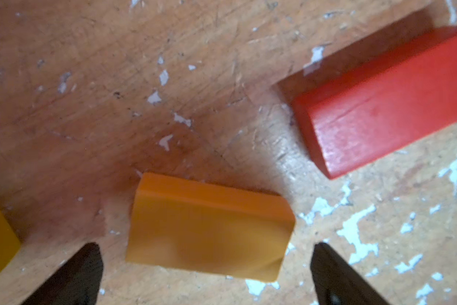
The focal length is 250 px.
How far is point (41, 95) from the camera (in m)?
0.089
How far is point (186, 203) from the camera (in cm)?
8.7
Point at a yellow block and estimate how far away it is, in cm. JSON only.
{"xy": [202, 227], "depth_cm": 8.9}
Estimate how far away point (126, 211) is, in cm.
10.2
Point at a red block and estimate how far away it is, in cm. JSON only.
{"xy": [416, 89], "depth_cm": 8.3}
